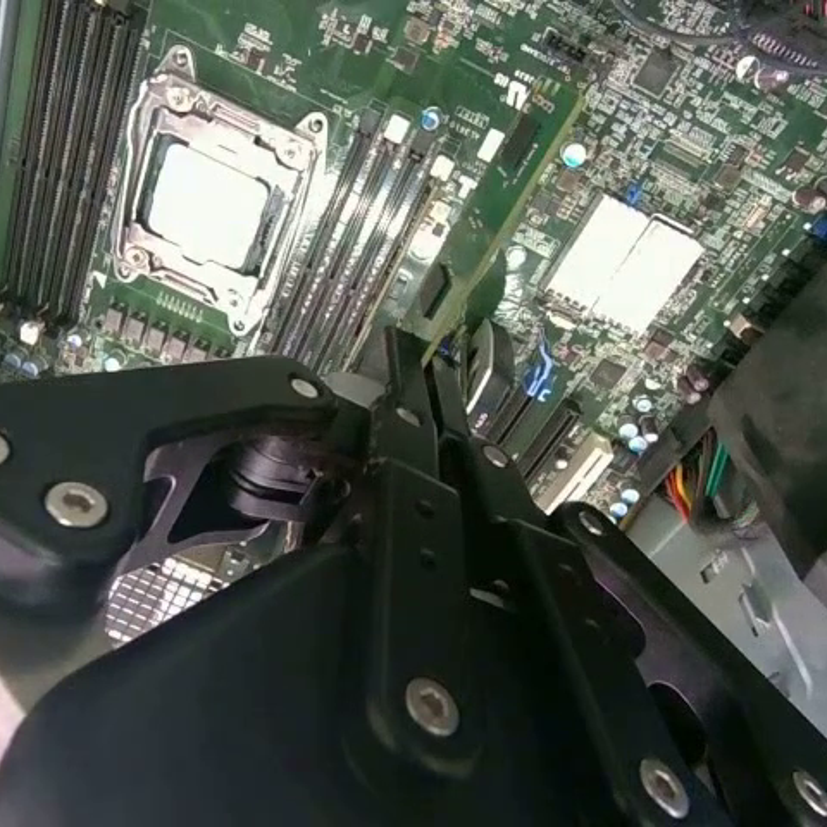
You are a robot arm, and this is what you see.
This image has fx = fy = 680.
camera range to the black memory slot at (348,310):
294 millimetres
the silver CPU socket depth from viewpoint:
273 millimetres
